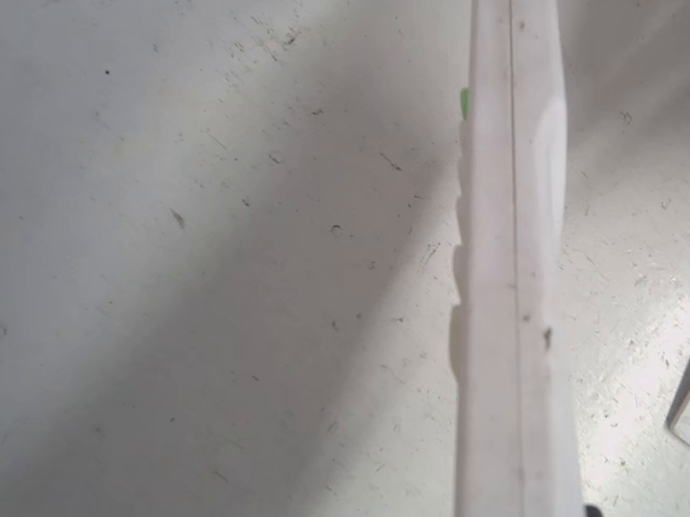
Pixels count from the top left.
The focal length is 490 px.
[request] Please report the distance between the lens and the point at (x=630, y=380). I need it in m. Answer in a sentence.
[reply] It's roughly 0.162 meters from the lens.
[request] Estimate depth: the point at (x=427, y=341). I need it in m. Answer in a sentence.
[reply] The point at (x=427, y=341) sits about 0.169 meters away.
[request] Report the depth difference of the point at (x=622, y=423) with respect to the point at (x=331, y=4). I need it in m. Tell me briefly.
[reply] Approximately -0.030 meters.
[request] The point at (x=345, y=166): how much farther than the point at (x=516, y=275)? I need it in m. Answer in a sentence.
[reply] It's 0.117 meters farther away.
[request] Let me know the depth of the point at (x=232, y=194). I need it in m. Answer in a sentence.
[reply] The point at (x=232, y=194) sits about 0.181 meters away.
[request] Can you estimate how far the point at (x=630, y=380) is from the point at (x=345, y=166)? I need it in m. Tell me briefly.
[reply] Looks like 0.128 meters.
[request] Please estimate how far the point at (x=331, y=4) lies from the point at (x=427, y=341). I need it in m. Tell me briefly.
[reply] About 0.120 meters.
